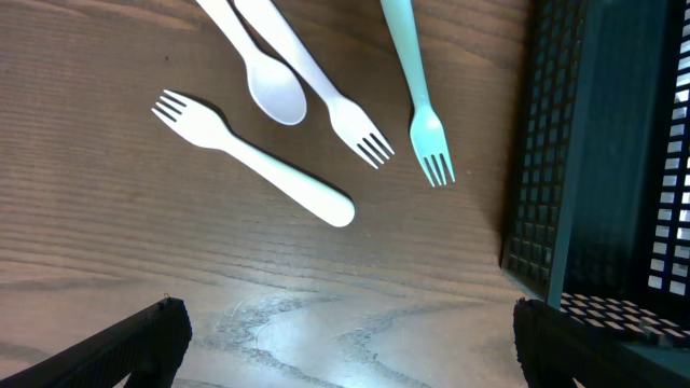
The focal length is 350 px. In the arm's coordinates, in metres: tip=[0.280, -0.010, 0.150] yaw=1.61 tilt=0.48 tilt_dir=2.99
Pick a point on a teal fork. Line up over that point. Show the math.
Teal fork: pixel (427, 135)
Where the gripper would land: (322, 244)
Offset right in the picture ≈ 0.075 m
Offset up in the picture ≈ 0.081 m
Picture right, in the arm's axes = (cos(yaw), sin(yaw)) = (cos(1.61), sin(1.61)) = (-0.039, 0.999)
Picture up, in the arm's axes = (-sin(yaw), cos(yaw)) = (-0.999, -0.039)
Move = offset right × picture right + offset up × picture up = 0.075 × (-0.039, 0.999) + 0.081 × (-0.999, -0.039) = (-0.084, 0.072) m
New position = tip + move = (0.280, -0.010) + (-0.084, 0.072) = (0.196, 0.062) m
Distance to move = √((-0.084)² + 0.072²) = 0.111 m
Lined up before the move (within 0.02 m)? 0.111 ≥ 0.02, so no
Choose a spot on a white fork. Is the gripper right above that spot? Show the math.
White fork: pixel (190, 119)
Where the gripper would land: (322, 244)
Offset right in the picture ≈ -0.095 m
Offset up in the picture ≈ 0.088 m
Picture right, in the arm's axes = (cos(yaw), sin(yaw)) = (cos(1.61), sin(1.61)) = (-0.039, 0.999)
Picture up, in the arm's axes = (-sin(yaw), cos(yaw)) = (-0.999, -0.039)
Move = offset right × picture right + offset up × picture up = -0.095 × (-0.039, 0.999) + 0.088 × (-0.999, -0.039) = (-0.084, -0.098) m
New position = tip + move = (0.280, -0.010) + (-0.084, -0.098) = (0.196, -0.108) m
Distance to move = √((-0.084)² + (-0.098)²) = 0.129 m
Lined up (within 0.02 m)? 0.129 ≥ 0.02, so no
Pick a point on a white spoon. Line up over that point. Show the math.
White spoon: pixel (276, 92)
Where the gripper would land: (322, 244)
Offset right in the picture ≈ -0.035 m
Offset up in the picture ≈ 0.108 m
Picture right, in the arm's axes = (cos(yaw), sin(yaw)) = (cos(1.61), sin(1.61)) = (-0.039, 0.999)
Picture up, in the arm's axes = (-sin(yaw), cos(yaw)) = (-0.999, -0.039)
Move = offset right × picture right + offset up × picture up = -0.035 × (-0.039, 0.999) + 0.108 × (-0.999, -0.039) = (-0.107, -0.039) m
New position = tip + move = (0.280, -0.010) + (-0.107, -0.039) = (0.173, -0.049) m
Distance to move = √((-0.107)² + (-0.039)²) = 0.114 m
Lined up before the move (within 0.02 m)? 0.114 ≥ 0.02, so no
